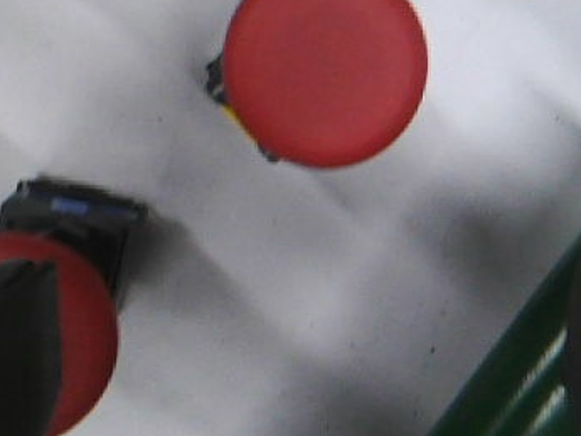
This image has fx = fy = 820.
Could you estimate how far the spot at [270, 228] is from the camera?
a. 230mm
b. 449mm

a.

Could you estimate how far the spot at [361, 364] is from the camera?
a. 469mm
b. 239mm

b.

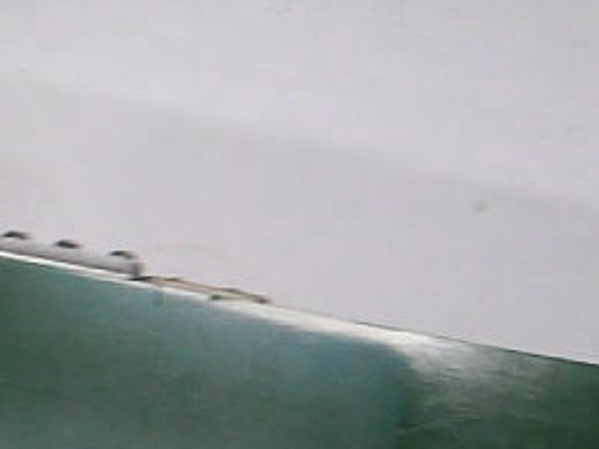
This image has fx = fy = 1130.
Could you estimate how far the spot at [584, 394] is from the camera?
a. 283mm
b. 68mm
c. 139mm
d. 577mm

a.

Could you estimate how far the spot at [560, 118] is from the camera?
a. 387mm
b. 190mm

a.

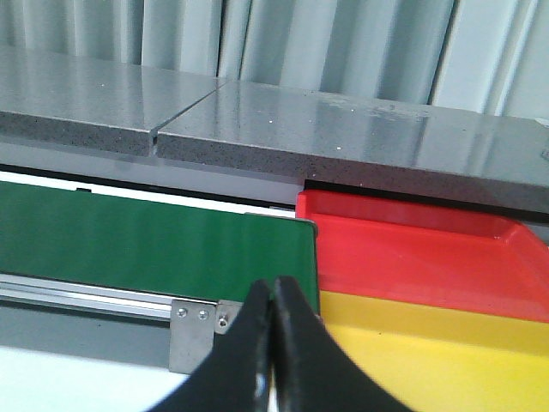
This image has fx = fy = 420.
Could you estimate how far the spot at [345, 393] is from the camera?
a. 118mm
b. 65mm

b.

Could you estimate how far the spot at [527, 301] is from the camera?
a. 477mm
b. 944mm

a.

